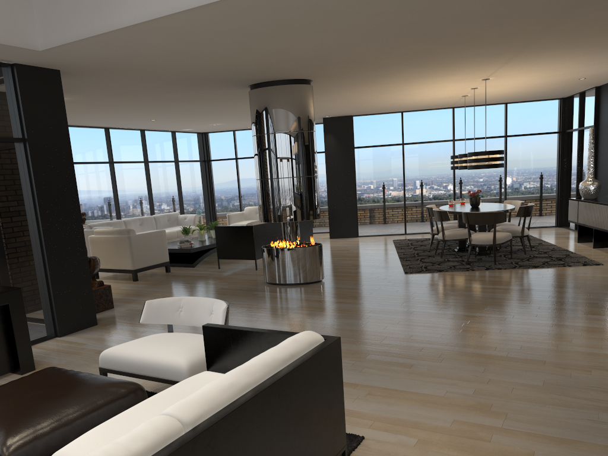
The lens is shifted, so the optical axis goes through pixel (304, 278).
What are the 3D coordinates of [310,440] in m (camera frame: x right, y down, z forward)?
(0.03, 0.70, 2.26)

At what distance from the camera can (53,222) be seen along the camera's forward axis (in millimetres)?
5406

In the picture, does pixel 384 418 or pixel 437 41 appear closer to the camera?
pixel 384 418

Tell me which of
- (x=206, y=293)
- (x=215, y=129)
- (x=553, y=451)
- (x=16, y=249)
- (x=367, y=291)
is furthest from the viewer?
(x=215, y=129)

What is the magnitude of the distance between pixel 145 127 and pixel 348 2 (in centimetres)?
850

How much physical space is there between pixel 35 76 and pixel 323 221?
8.91 meters

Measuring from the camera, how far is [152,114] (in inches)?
365

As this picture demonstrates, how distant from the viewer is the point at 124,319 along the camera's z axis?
20.0ft

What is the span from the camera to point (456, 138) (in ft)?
37.9

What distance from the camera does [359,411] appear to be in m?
3.37

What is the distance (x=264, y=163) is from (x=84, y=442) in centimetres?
548

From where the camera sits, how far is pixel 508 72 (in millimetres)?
7445

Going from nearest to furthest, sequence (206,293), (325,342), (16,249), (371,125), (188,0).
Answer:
(325,342) → (188,0) → (16,249) → (206,293) → (371,125)

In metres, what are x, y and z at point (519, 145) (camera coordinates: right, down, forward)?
(4.69, -2.89, 11.40)

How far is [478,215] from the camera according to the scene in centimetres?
770

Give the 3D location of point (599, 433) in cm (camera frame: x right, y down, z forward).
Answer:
(164, 86, 290)

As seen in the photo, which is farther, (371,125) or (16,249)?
(371,125)

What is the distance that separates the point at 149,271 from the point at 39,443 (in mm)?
7216

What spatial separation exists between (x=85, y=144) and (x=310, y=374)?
979 cm

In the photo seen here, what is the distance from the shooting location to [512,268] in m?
7.45

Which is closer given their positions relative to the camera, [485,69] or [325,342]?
[325,342]

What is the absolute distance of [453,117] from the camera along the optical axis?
11418 millimetres

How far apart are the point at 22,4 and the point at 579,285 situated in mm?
6420
